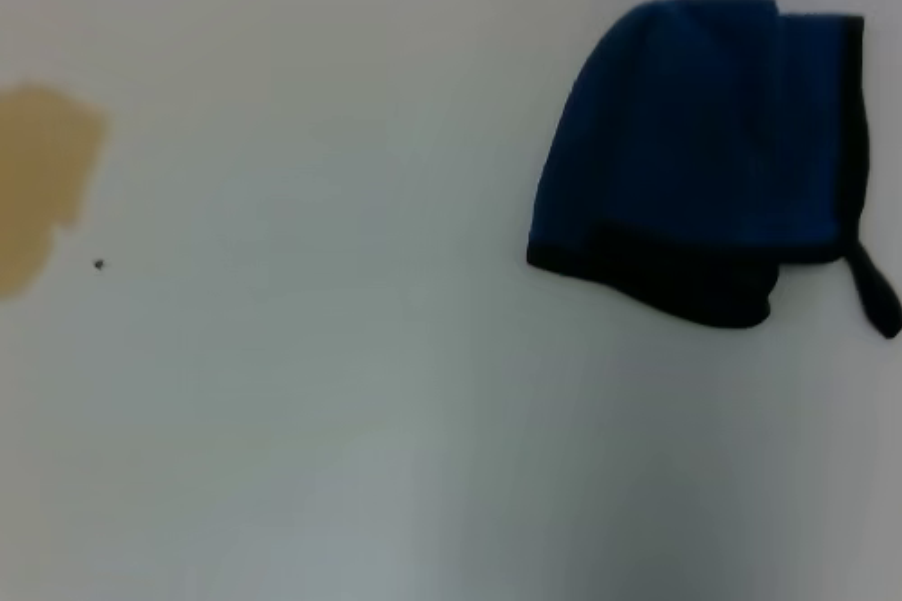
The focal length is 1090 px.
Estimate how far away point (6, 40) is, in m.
0.492
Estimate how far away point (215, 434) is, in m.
0.463
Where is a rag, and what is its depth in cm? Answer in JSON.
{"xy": [702, 143], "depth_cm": 45.0}
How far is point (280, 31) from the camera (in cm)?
48.4
